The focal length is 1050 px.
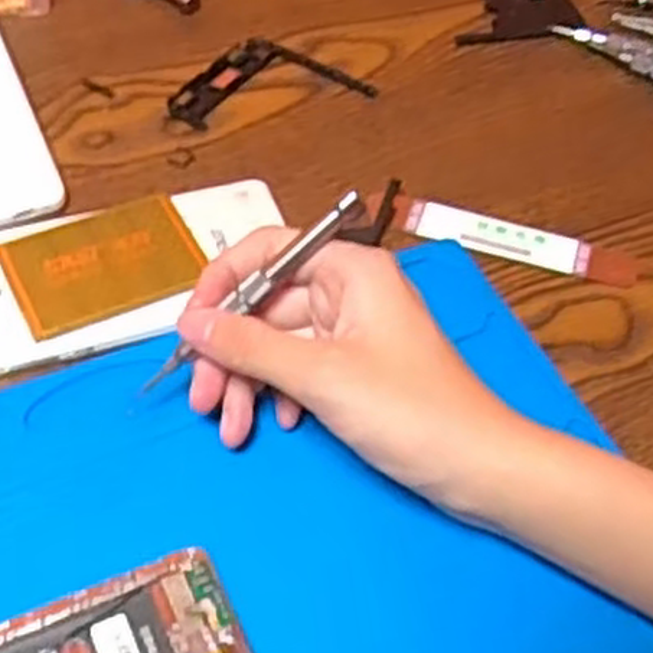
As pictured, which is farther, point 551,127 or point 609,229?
point 551,127

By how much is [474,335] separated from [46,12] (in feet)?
0.96

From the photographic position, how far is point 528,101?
51.3 cm

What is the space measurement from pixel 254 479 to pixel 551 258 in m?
0.16

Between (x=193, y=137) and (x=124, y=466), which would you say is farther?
(x=193, y=137)

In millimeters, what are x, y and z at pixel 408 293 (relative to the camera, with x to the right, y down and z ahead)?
(27, -11, 347)

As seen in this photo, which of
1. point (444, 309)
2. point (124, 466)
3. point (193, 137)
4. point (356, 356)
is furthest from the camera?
point (193, 137)

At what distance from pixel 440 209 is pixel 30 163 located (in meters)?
0.18

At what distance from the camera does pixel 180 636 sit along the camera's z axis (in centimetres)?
32.4

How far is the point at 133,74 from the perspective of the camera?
1.675ft

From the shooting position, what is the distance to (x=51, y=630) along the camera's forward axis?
0.33 metres

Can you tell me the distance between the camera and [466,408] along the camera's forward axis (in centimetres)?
32.6

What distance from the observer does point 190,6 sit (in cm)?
54.6

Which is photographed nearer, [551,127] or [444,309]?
[444,309]

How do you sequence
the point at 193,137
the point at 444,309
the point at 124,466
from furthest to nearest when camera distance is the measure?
the point at 193,137 > the point at 444,309 > the point at 124,466

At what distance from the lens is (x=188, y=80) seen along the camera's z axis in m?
0.51

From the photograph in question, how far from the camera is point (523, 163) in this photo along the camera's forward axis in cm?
48.7

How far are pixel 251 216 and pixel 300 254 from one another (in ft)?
0.31

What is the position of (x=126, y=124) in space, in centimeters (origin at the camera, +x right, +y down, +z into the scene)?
(-9.2, -9.4, 48.6)

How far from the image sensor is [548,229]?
45.8 centimetres

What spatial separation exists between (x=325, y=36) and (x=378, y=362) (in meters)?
0.27

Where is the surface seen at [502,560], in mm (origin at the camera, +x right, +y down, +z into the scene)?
(58, 77, 346)

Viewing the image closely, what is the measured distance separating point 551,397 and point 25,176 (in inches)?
9.36
